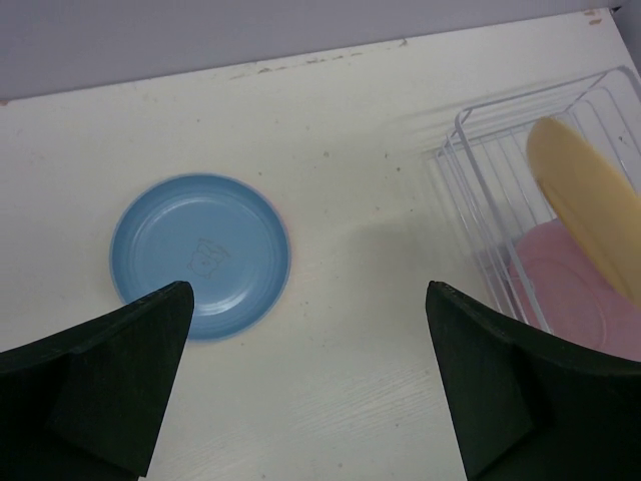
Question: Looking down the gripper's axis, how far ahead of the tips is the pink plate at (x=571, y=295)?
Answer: Close to 142mm.

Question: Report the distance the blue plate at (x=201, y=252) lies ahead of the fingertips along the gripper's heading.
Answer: Looks like 206mm.

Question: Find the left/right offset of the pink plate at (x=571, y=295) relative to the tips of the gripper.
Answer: 274mm to the right, approximately.

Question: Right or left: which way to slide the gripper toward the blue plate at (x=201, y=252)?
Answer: The blue plate at (x=201, y=252)? left.

